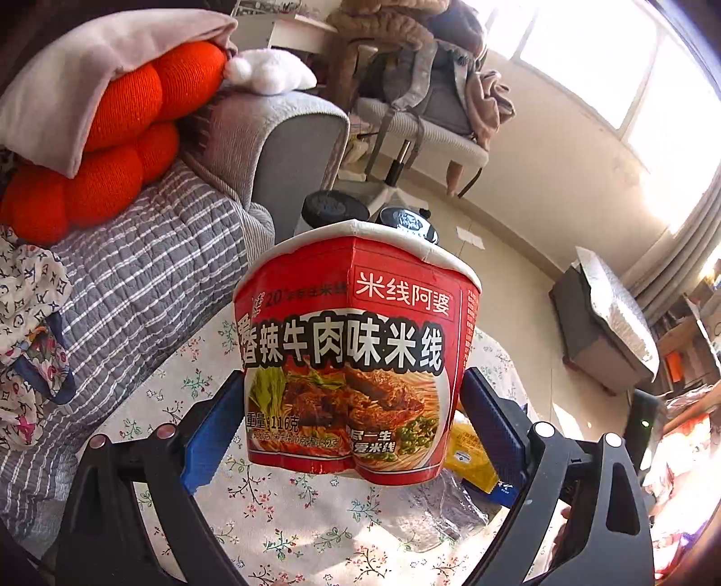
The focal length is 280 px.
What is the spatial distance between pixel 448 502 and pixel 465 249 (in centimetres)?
123.3

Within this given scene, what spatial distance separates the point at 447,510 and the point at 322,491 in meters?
0.149

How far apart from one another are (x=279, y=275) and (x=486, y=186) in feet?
5.796

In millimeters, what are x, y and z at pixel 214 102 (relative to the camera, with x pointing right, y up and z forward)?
(-202, 283, 288)

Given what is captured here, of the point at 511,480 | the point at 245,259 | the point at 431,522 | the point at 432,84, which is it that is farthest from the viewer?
the point at 432,84

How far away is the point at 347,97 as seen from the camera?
78.8cm

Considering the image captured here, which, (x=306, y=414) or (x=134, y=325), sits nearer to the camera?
(x=306, y=414)

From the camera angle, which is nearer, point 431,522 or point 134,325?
point 134,325

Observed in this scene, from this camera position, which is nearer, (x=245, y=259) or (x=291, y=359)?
(x=291, y=359)

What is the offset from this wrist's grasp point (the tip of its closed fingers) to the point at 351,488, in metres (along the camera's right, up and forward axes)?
(-0.004, -0.189, 0.142)

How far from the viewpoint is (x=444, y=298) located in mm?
93

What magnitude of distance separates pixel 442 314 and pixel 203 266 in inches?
12.31

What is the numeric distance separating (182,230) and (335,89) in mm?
821

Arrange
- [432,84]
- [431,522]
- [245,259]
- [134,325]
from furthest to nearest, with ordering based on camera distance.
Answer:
[432,84], [245,259], [431,522], [134,325]

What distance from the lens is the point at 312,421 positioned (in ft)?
0.268

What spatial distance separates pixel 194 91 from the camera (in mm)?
225

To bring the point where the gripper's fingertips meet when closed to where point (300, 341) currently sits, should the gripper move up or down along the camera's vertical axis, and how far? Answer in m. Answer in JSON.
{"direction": "up", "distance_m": 0.022}

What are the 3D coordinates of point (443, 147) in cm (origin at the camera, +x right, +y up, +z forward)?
(27.5, 47.3, 74.9)

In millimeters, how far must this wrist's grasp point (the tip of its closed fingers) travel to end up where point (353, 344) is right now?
54

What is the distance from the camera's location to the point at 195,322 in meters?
0.348

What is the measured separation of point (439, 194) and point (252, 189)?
1.537 m

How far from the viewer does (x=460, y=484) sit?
27.5 cm

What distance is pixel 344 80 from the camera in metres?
0.747

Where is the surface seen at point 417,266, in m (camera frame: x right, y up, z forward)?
(0.021, 0.011, 0.091)

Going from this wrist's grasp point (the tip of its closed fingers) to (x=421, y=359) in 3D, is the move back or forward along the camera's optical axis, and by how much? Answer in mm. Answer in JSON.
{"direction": "back", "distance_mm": 44}

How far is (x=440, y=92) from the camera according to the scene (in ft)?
2.402

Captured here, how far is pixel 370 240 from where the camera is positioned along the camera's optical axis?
86 millimetres
